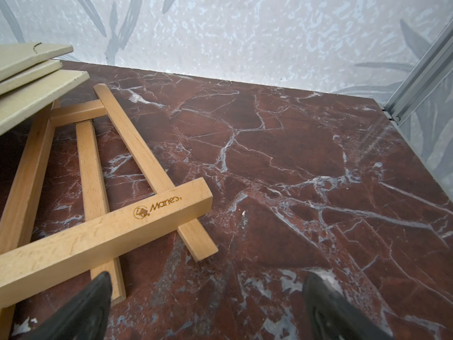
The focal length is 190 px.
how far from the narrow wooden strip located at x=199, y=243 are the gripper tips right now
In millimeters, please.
The fingertips are 69 millimeters from the narrow wooden strip located at x=199, y=243.
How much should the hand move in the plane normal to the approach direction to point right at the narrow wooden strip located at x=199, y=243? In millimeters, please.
In the tool frame, pointing the fingers straight at the narrow wooden strip located at x=199, y=243 calls for a shift of 6 millimeters to the left and 37 millimeters down.
